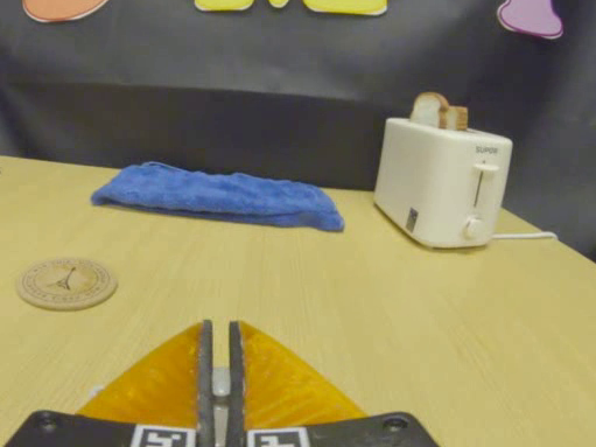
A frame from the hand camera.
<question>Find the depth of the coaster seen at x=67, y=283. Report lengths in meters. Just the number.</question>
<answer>0.275</answer>
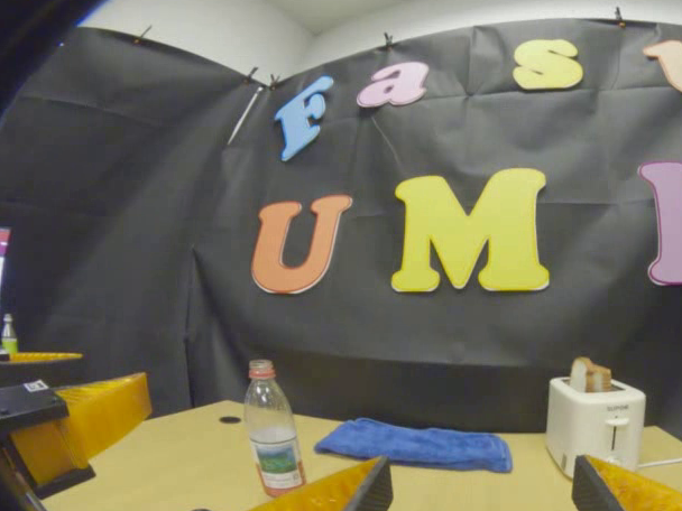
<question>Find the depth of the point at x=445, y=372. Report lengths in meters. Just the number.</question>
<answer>0.695</answer>
